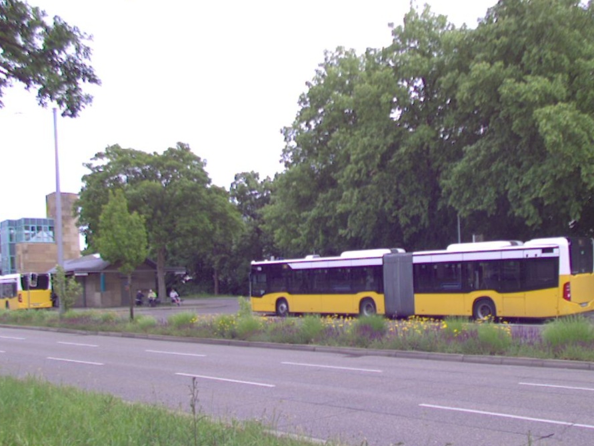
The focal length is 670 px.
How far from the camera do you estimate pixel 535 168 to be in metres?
26.6

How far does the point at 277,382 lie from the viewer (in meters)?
11.5

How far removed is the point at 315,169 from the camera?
1536 inches

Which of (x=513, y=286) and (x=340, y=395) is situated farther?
(x=513, y=286)

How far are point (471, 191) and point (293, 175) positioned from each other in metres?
12.3

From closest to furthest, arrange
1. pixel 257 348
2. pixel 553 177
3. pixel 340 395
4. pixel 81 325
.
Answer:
pixel 340 395 → pixel 257 348 → pixel 553 177 → pixel 81 325

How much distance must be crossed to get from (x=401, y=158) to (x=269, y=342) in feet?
46.3

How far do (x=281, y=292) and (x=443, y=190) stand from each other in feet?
31.4

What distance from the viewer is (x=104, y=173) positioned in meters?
53.2

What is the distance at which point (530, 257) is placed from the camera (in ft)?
78.0

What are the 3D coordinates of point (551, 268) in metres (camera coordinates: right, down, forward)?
(9.05, 1.54, 23.27)

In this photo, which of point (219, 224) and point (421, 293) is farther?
point (219, 224)

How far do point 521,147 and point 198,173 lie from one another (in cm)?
2927

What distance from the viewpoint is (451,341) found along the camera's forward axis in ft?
54.5

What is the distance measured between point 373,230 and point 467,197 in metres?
7.14

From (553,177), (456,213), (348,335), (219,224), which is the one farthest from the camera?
(219,224)

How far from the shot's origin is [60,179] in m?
35.3

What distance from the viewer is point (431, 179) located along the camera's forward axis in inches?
1353

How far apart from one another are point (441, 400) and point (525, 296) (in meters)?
16.0

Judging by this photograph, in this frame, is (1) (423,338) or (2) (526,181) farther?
(2) (526,181)

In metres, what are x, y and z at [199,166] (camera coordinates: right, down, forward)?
(-7.54, -4.14, 52.23)

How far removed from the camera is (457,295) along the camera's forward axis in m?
26.0

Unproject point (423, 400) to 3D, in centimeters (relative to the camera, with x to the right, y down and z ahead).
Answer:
(178, 242, 909)
